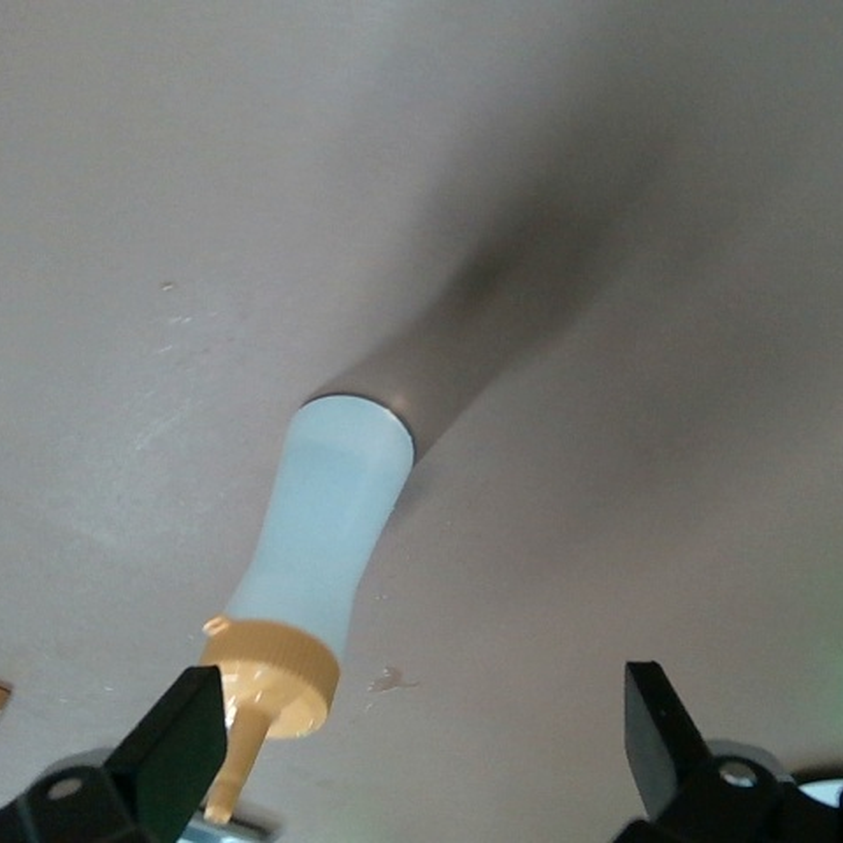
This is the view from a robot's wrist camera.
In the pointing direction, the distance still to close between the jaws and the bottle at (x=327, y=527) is 0.142 m.
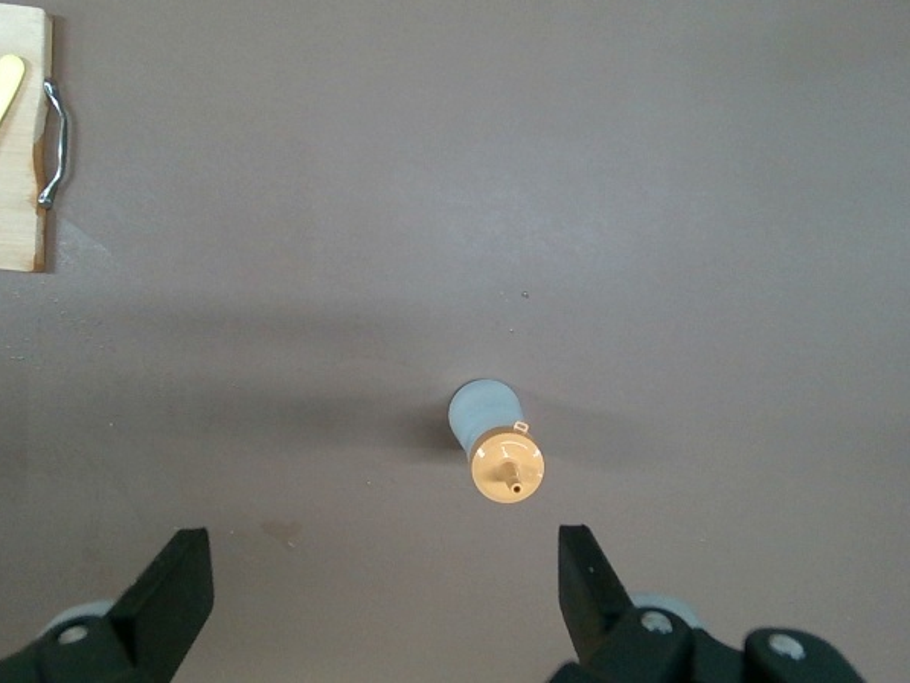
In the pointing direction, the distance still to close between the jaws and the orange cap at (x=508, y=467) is 0.254 m.
